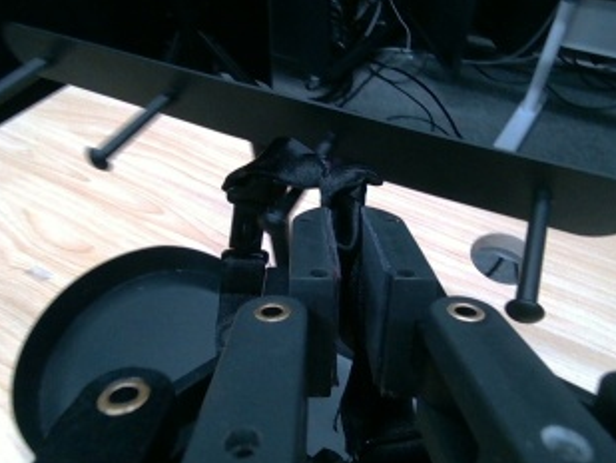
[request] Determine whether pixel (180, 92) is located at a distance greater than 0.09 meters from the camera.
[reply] yes
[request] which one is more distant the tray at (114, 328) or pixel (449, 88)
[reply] pixel (449, 88)
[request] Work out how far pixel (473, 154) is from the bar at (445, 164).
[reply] 0.009 meters
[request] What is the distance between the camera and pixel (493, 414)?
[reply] 0.051 meters
